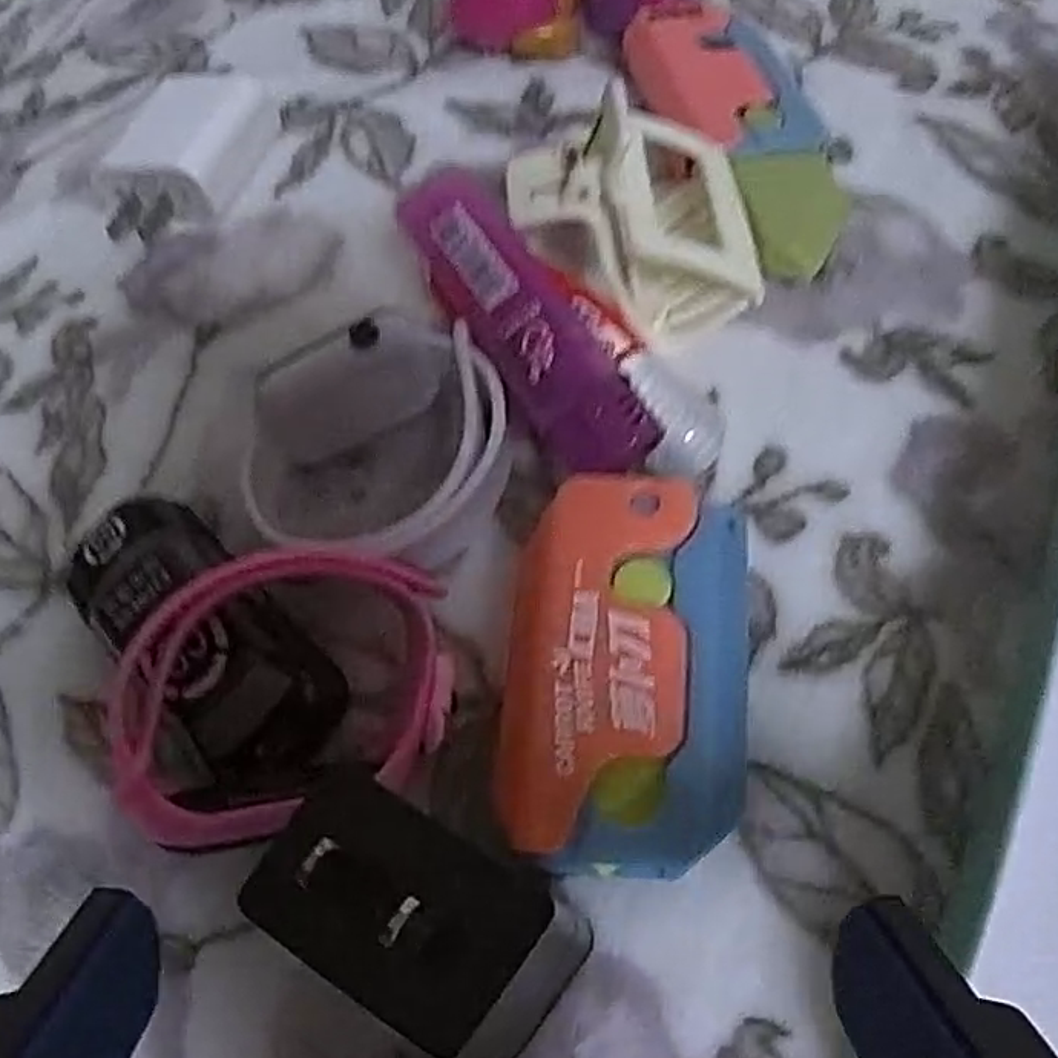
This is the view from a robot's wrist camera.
For it to be horizontally centred in the picture, the black toy car would have to travel to the right.
Compared with the purple tube, the black toy car sits to the left in the photo.
To place the white charger at the purple tube, the robot would have to move it horizontally to the right in the image.
The cream clip, compared to the black toy car, appears on the right side in the image.
